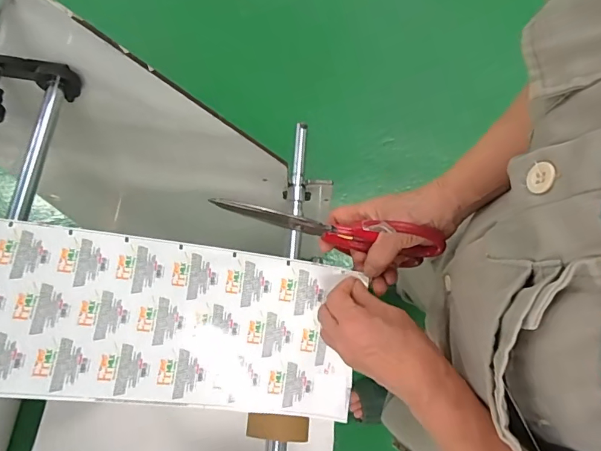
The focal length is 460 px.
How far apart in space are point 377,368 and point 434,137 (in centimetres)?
172.5

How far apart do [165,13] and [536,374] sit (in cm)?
166.9

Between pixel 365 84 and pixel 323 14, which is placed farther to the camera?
pixel 365 84

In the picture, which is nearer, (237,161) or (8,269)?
(8,269)

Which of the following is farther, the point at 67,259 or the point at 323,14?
the point at 323,14

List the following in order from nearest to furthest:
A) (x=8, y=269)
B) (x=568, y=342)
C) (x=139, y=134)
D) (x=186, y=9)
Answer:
(x=568, y=342) < (x=8, y=269) < (x=139, y=134) < (x=186, y=9)

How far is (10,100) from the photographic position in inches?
25.82

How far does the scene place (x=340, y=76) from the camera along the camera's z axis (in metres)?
1.814

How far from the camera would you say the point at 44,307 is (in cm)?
46.0

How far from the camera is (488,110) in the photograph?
1884mm

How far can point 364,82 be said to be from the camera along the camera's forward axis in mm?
1840

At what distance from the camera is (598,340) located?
0.161 metres

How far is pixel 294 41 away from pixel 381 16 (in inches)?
13.70

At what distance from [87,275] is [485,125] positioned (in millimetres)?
1828

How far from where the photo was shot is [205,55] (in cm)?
168.8

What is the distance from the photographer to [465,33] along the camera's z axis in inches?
69.97

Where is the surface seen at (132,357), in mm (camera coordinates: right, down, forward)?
(-174, 137, 472)

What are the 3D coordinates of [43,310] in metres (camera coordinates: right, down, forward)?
(-0.259, 0.086, 0.458)

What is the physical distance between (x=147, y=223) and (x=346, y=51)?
1101 millimetres

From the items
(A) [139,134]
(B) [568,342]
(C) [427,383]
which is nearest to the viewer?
(B) [568,342]

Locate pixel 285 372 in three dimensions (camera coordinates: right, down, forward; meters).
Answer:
(-0.016, 0.159, 0.492)

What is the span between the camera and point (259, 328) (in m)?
0.491

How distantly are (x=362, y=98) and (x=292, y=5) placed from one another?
0.465 m
